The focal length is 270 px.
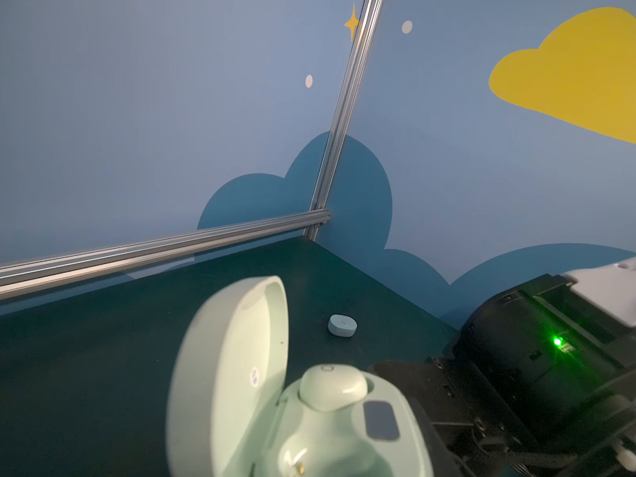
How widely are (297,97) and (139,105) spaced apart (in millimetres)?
316

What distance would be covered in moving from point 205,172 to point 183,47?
181 millimetres

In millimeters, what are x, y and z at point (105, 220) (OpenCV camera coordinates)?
(-325, -25, 442)

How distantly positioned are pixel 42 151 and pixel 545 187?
2.759 feet

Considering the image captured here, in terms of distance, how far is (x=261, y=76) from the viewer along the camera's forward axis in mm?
537

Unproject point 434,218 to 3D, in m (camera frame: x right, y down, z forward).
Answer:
(0.305, -0.045, 0.677)

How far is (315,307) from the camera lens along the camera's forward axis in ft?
1.878

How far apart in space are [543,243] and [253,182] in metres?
0.661

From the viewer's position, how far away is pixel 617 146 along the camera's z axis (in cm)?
47.8

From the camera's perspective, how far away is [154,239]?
48.1 centimetres

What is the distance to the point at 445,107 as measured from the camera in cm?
62.5

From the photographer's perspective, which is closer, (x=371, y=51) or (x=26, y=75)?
(x=26, y=75)

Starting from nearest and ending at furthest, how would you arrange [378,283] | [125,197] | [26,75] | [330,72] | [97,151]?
[26,75]
[97,151]
[125,197]
[330,72]
[378,283]

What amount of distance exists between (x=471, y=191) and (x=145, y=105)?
2.134ft

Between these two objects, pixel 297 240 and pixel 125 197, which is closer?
pixel 125 197

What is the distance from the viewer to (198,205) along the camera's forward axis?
0.550 metres

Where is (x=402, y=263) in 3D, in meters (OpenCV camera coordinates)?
(0.243, 0.070, 0.742)

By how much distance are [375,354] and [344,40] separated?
669mm

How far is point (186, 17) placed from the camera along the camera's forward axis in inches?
16.30

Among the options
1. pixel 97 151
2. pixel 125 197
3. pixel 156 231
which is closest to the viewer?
pixel 97 151

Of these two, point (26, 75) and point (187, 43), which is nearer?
point (26, 75)

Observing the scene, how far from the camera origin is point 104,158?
41.1 cm

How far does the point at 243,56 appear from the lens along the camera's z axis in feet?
1.629
